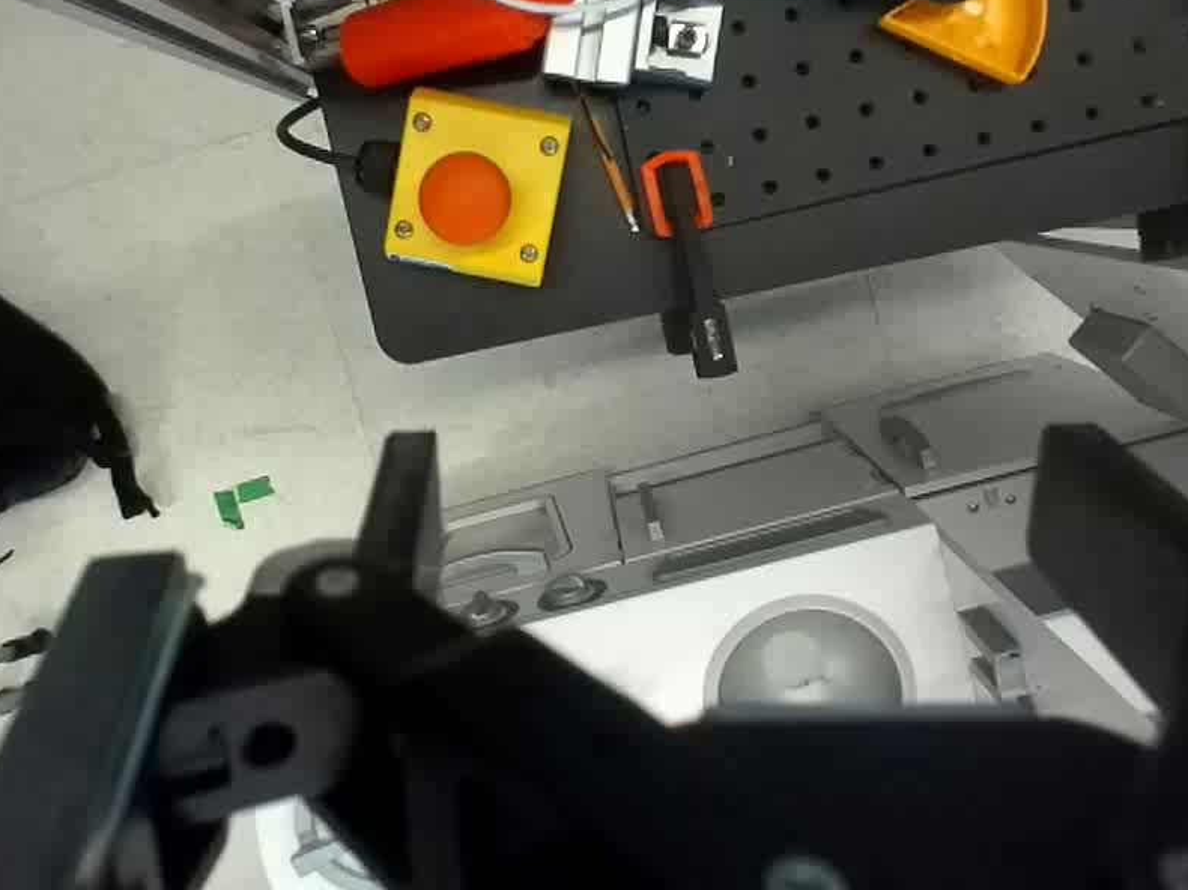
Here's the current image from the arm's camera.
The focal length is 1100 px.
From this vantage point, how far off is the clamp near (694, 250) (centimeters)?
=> The clamp near (694, 250) is at a depth of 51.7 centimeters.
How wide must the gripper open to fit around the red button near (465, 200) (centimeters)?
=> For the red button near (465, 200), the width is 3.9 centimeters.
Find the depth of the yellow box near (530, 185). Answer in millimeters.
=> The range from the camera to the yellow box near (530, 185) is 490 millimeters.
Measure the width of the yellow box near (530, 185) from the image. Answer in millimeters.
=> The estimated width of the yellow box near (530, 185) is 74 millimeters.
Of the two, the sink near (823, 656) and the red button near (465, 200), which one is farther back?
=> Ranking the sink near (823, 656) and the red button near (465, 200) by depth, the farther comes out as the sink.
